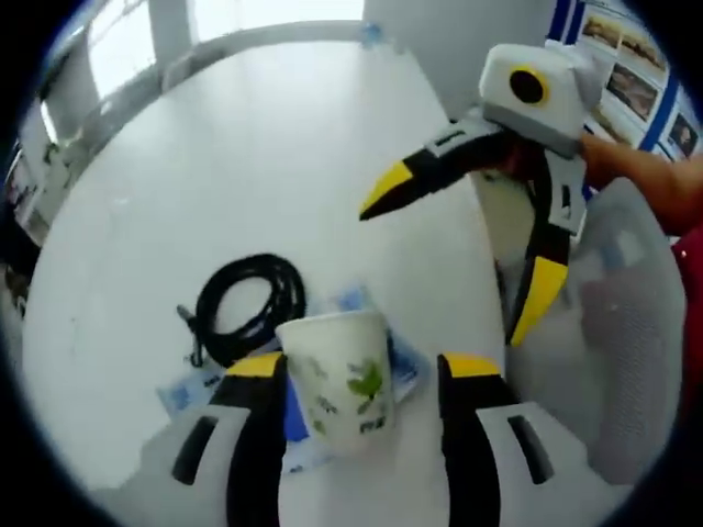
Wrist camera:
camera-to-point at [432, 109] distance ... 437 mm
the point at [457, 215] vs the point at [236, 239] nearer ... the point at [236, 239]
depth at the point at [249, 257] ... 204 mm
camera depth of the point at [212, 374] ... 148 mm
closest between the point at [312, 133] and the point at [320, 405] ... the point at [320, 405]
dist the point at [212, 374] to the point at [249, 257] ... 115 mm
